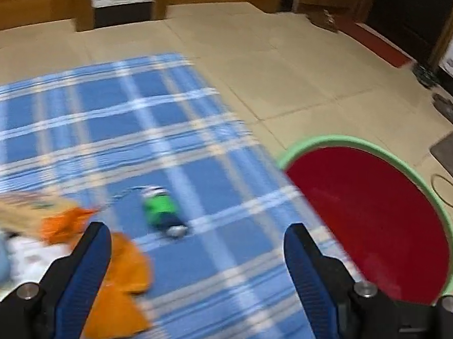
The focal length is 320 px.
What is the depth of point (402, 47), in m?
2.22
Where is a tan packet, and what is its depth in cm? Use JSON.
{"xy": [25, 212], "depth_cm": 17.1}
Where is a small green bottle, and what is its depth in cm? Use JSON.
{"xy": [164, 212], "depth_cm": 21.7}
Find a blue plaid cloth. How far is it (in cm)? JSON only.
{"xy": [184, 125], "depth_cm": 31.4}
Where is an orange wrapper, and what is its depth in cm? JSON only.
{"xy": [123, 289], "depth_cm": 17.2}
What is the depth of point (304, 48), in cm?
179.7
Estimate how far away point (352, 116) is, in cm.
136.4
